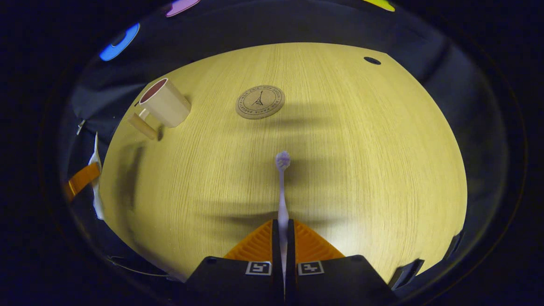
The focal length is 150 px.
I'd like the distance from the camera to the cup at pixel x=164, y=103. In inches, please. Return JSON.
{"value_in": 8.2}
distance camera the coaster at pixel x=260, y=101
In inches, please. Return JSON.
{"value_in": 10.2}
How do the point at x=239, y=123 and the point at x=342, y=141 compare, which is closer to the camera? Return JSON.
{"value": "point at x=342, y=141"}
Tell me which of the point at x=151, y=168 and the point at x=267, y=168 is more distant from the lens. Return JSON.
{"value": "point at x=151, y=168"}
what is distance of the point at x=270, y=61 to the camera
In inches, please. Return JSON.
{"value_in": 13.0}
Which sits in front relative to the camera, the point at x=259, y=59 or the point at x=201, y=210? Return JSON.
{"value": "point at x=201, y=210"}
